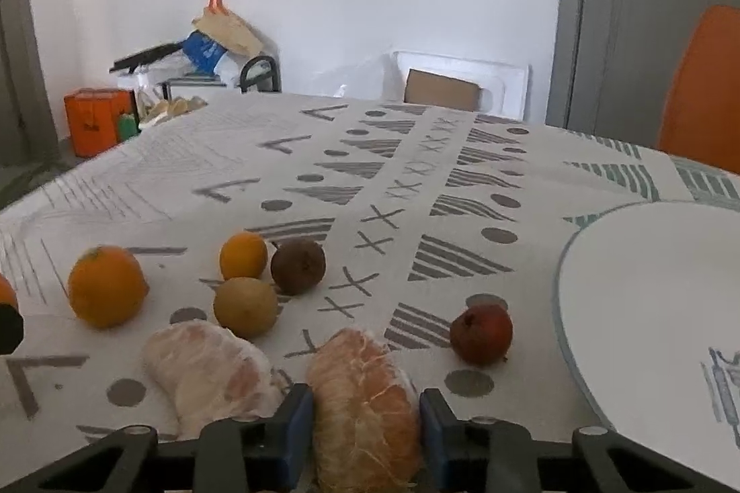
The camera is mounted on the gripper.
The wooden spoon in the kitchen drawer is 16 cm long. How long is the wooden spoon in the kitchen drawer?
The wooden spoon is 16 cm long.
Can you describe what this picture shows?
A dark gripper is at a table with a patterned cloth, where small round fruits, two peeled citrus pieces and a white plate are set out, with some household items by the wall behind.
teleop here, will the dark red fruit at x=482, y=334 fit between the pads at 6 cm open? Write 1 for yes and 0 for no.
1
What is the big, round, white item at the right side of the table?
It is a white plate with a dark rim.
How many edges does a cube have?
Twelve edges
